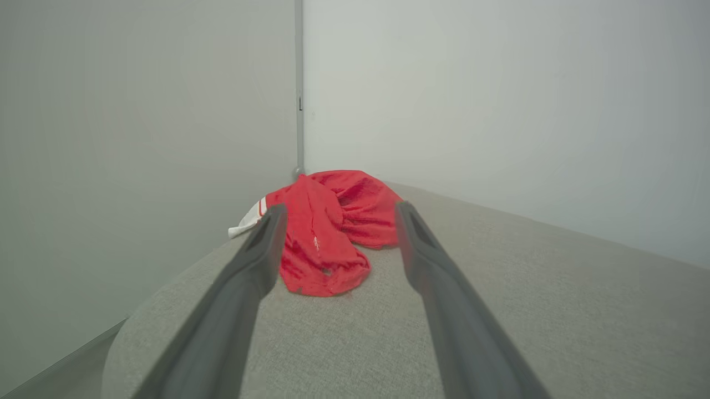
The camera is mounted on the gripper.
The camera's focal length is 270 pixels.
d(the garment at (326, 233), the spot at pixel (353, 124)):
53.2cm
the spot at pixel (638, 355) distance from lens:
23.0cm
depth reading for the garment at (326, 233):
32.5cm
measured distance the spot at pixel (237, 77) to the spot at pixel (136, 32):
21.2cm
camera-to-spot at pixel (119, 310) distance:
52.6cm
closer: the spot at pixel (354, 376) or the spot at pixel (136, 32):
the spot at pixel (354, 376)
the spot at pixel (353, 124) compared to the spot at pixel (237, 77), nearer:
the spot at pixel (237, 77)
